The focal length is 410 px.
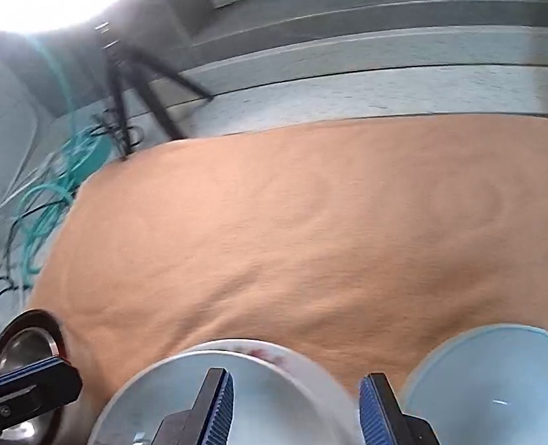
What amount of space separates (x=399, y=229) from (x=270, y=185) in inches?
4.84

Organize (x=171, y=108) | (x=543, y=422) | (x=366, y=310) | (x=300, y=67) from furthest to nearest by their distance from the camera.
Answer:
(x=171, y=108) → (x=300, y=67) → (x=366, y=310) → (x=543, y=422)

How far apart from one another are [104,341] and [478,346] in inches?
11.63

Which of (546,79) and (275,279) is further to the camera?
(546,79)

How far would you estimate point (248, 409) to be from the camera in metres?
0.22

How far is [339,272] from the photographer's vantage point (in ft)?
0.90

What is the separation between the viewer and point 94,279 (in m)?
0.38

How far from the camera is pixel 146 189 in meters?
0.42

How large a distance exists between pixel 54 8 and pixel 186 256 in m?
0.30

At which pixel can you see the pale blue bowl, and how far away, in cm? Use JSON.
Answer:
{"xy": [508, 402], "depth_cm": 15.8}

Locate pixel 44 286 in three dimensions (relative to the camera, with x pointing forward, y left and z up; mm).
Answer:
(406, 261, -65)

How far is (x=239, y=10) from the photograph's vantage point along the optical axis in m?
0.52

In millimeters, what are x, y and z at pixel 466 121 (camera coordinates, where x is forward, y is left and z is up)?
(310, -160, 89)

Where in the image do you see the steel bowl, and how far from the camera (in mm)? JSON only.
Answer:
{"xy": [22, 350], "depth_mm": 286}

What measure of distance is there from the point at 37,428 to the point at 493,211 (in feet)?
1.18

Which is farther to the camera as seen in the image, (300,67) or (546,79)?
(300,67)

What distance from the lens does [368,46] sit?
43.2cm

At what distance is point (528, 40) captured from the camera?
1.146 feet

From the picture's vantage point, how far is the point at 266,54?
0.48m
